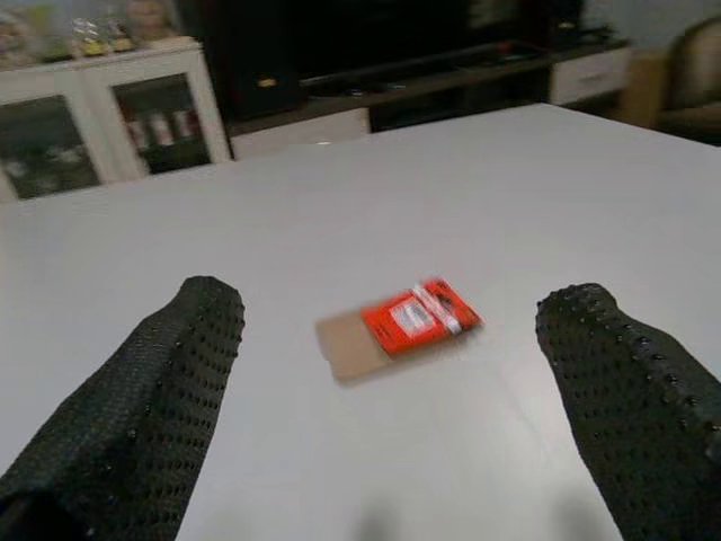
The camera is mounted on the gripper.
camera range to point <429, 448>: 20.0 cm
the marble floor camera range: can't see any marble floor
the orange packet camera depth: 27.3 cm
point <199, 387> distance from lens: 7.5 cm
